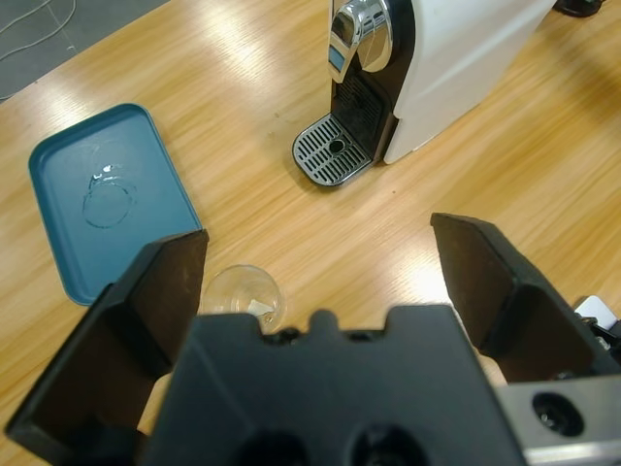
the depth move for the ribbed metal drip grille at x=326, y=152 to reach the silver lever, relative to the camera, is closer
The way the silver lever must go, vertically in the frame, to land at the ribbed metal drip grille is down.
